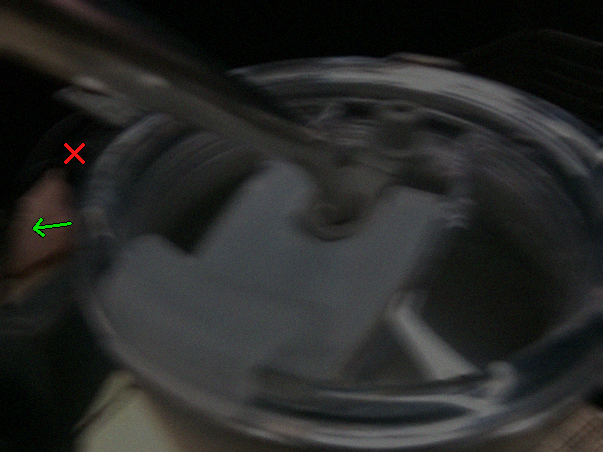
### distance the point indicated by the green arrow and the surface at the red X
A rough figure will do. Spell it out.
eight centimetres

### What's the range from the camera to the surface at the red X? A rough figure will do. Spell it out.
thirty-three centimetres

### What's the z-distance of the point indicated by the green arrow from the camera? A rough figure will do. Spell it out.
thirty-five centimetres

